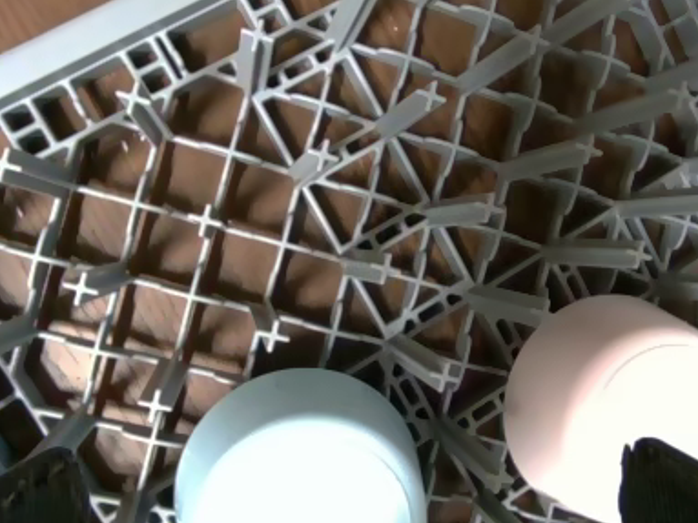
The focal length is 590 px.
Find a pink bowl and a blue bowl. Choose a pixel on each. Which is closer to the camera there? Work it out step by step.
Pink bowl: at (627, 403), depth: about 27.6 cm
Blue bowl: at (299, 485), depth: about 24.7 cm
Depths: 24.7 < 27.6
Closer: blue bowl
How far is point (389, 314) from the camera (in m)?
0.343
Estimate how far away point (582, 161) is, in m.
0.282
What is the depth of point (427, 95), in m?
0.257
